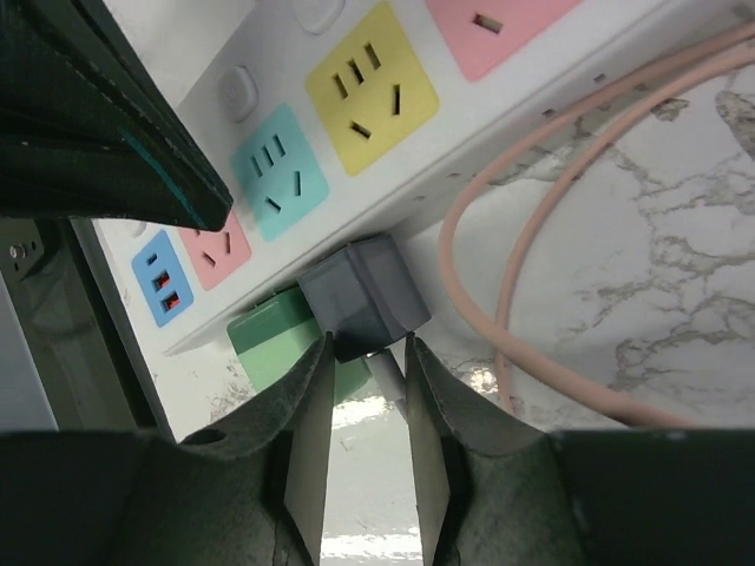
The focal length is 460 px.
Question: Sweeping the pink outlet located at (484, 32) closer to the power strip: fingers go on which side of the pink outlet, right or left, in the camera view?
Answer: right

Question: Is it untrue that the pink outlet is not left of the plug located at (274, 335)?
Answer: no

